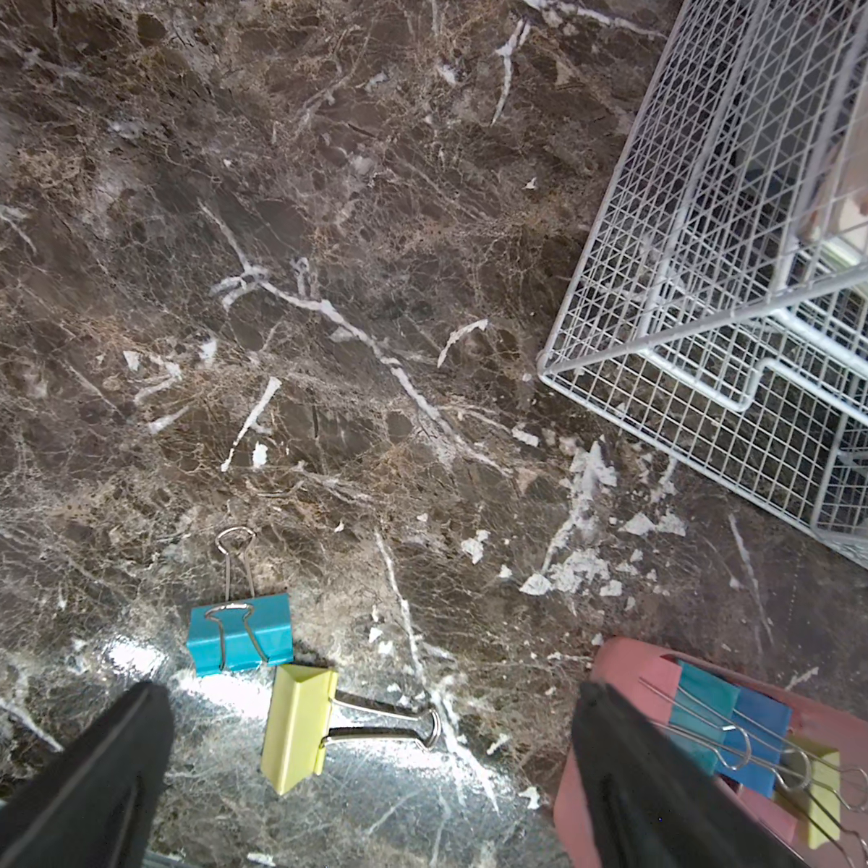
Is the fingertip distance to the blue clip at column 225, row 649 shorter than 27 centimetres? yep
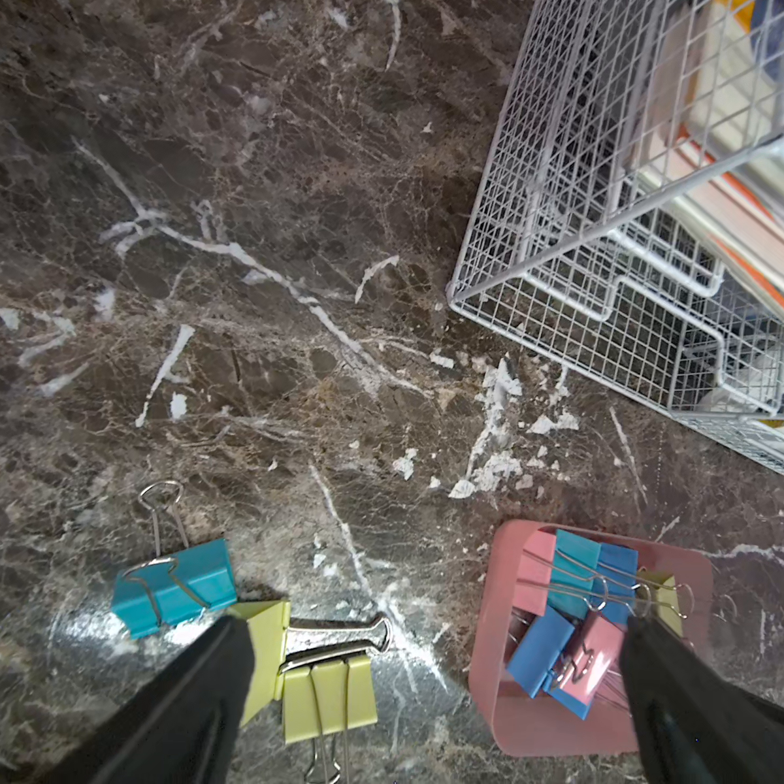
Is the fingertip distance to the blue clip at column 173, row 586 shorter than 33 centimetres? yep
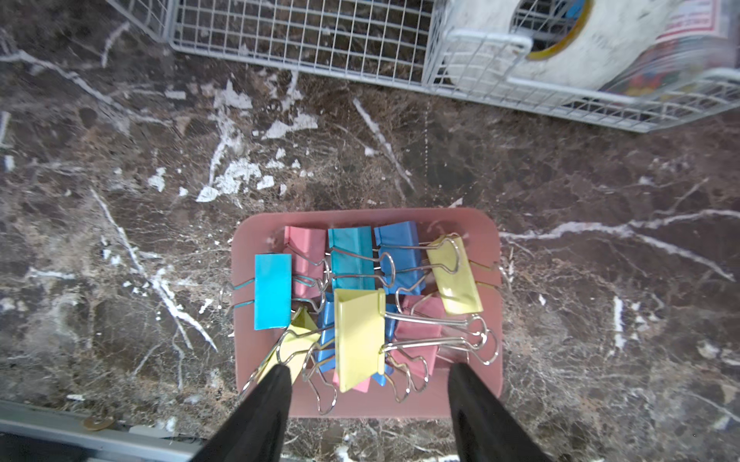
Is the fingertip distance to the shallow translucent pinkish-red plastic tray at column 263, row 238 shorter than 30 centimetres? yep
